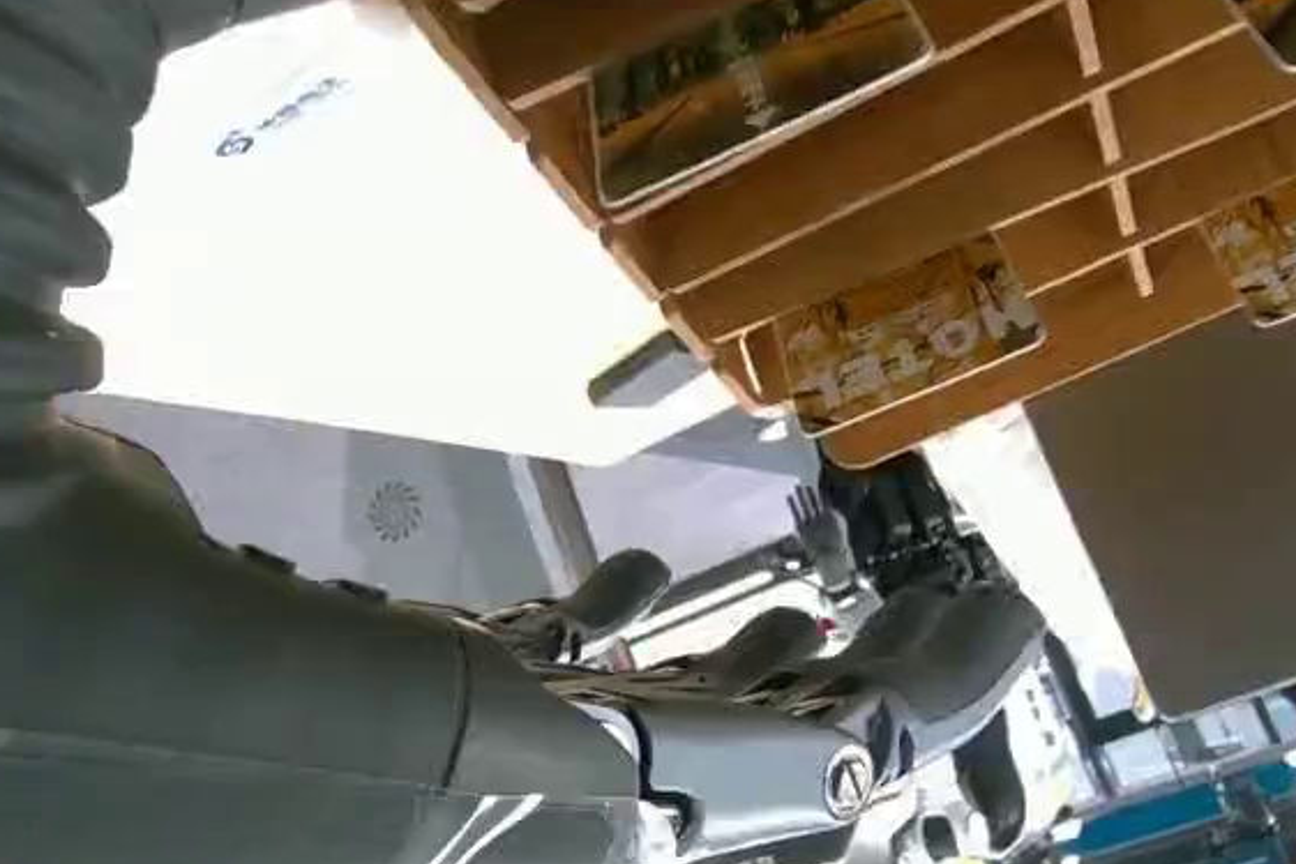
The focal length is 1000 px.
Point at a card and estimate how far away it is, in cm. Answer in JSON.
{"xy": [782, 58], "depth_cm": 15.7}
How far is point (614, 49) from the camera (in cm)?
17.3
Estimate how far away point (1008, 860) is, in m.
1.96
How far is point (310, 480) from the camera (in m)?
1.52
